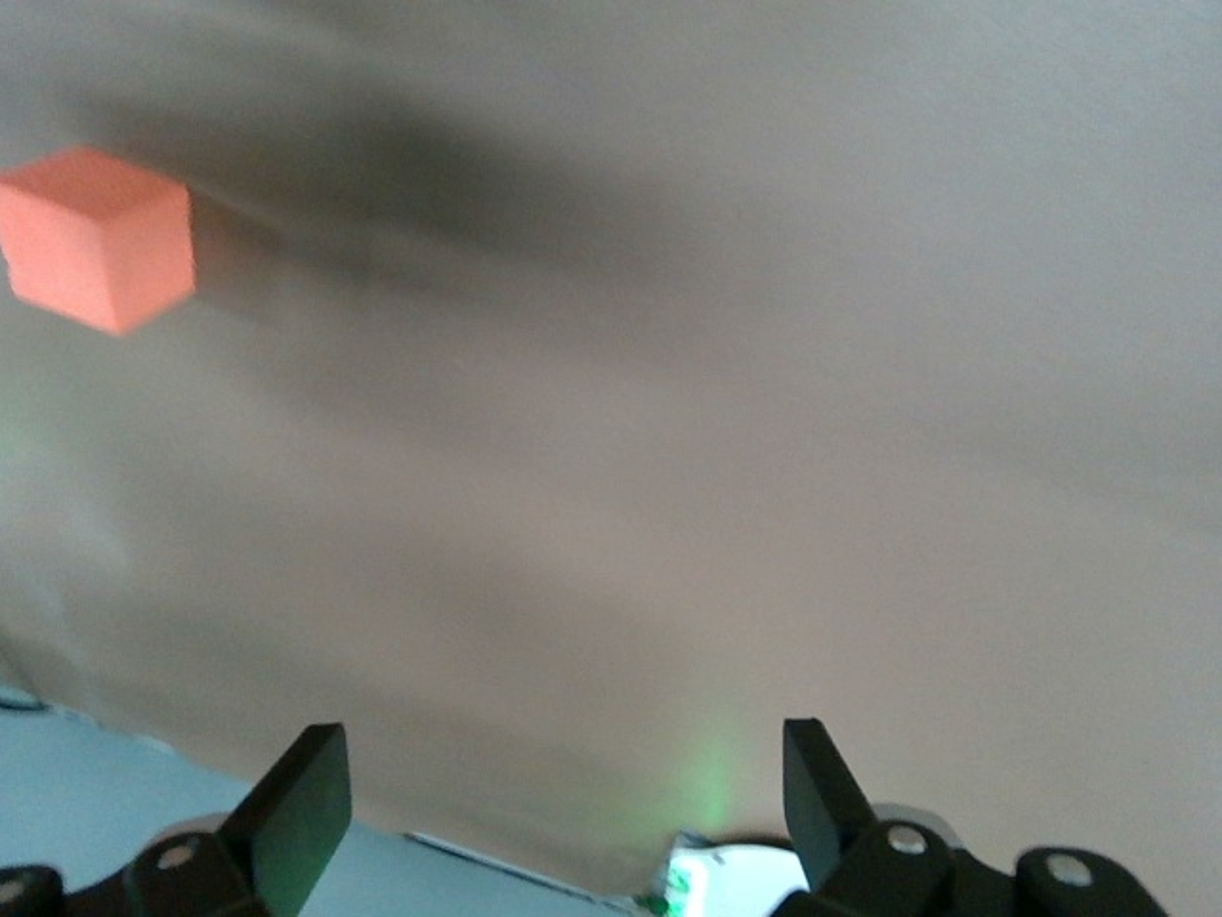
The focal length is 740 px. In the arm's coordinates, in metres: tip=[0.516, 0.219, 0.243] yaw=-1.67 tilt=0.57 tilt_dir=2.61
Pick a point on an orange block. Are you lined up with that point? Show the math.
Orange block: pixel (96, 228)
Where the gripper would land: (719, 294)
Gap right in the image ≈ -0.285 m
Gap up in the image ≈ 0.034 m
Image right, in the arm's axes = (cos(yaw), sin(yaw)) = (cos(-1.67), sin(-1.67)) = (-0.099, -0.995)
Image up, in the arm's axes = (-sin(yaw), cos(yaw)) = (0.995, -0.099)
Move = gap right × image right + gap up × image up = -0.285 × (-0.099, -0.995) + 0.034 × (0.995, -0.099) = (0.062, 0.280) m
New position = tip + move = (0.516, 0.219) + (0.062, 0.280) = (0.578, 0.499) m
Length of the move = √(0.062² + 0.280²) = 0.287 m
Lined up (within 0.02 m)? 0.287 ≥ 0.02, so no
